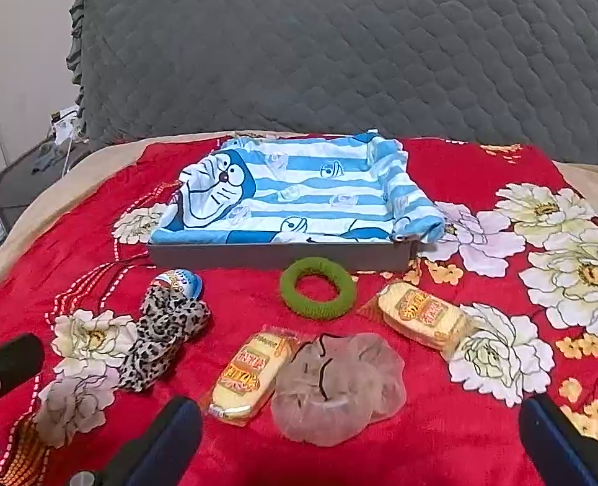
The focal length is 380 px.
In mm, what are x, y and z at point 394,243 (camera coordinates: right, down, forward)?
(97, 0, 382)

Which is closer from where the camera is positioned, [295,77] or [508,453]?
[508,453]

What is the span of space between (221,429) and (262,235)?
0.207 m

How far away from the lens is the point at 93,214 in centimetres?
54.0

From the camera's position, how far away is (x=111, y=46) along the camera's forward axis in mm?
775

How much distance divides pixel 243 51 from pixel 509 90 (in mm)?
570

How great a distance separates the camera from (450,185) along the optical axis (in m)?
0.533

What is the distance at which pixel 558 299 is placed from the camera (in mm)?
315

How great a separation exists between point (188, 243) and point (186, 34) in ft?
1.945

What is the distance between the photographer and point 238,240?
40.7 cm

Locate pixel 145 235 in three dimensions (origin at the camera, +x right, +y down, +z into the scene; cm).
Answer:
(-21.0, -1.4, 49.1)

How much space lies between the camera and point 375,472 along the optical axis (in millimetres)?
217

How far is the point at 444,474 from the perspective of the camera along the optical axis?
0.206 m

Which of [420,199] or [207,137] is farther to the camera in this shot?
[207,137]

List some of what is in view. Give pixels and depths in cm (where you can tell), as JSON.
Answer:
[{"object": "red egg-shaped toy", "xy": [179, 281], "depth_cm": 37.9}, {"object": "green ring", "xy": [318, 287]}, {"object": "leopard scrunchie", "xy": [165, 331], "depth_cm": 29.5}, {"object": "brown mesh pouch", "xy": [339, 388]}, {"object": "grey tray", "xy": [280, 255], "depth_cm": 40.5}]

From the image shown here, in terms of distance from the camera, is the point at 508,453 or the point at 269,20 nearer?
the point at 508,453

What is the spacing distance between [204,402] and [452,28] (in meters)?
0.773

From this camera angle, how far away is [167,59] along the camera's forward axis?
77.8cm
